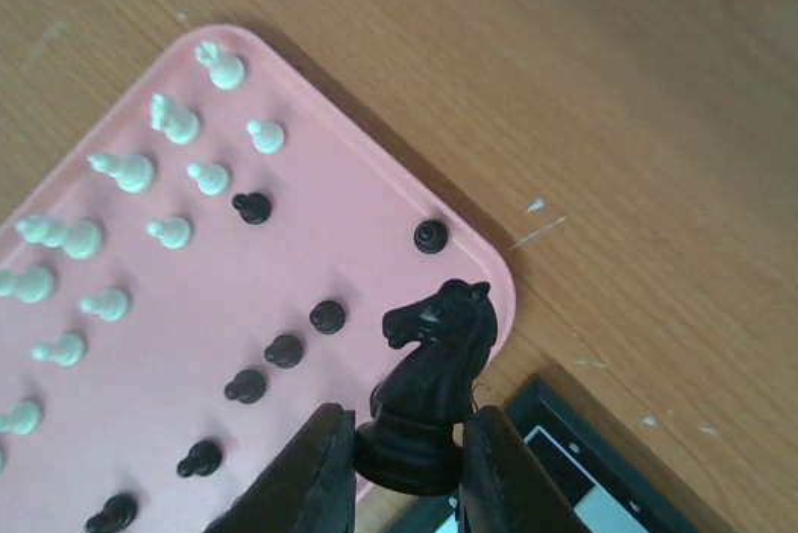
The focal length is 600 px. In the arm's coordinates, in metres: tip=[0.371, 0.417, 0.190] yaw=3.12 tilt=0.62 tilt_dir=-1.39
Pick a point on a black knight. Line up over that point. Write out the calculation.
Black knight: at (437, 350)
Where the gripper would land: (414, 437)
Error right in the image ≈ 0.005 m
Error up in the image ≈ 0.014 m
Image right, in the arm's axes = (cos(yaw), sin(yaw)) = (cos(3.12), sin(3.12)) = (-1.000, 0.022)
Image up, in the arm's axes = (-sin(yaw), cos(yaw)) = (-0.022, -1.000)
Move = error right × image right + error up × image up = 0.005 × (-1.000, 0.022) + 0.014 × (-0.022, -1.000) = (-0.005, -0.014) m
New position = tip + move = (0.371, 0.417) + (-0.005, -0.014) = (0.366, 0.403) m
Length of the move = √((-0.005)² + (-0.014)²) = 0.015 m
Already lined up (within 0.02 m)? 0.015 < 0.02, so yes
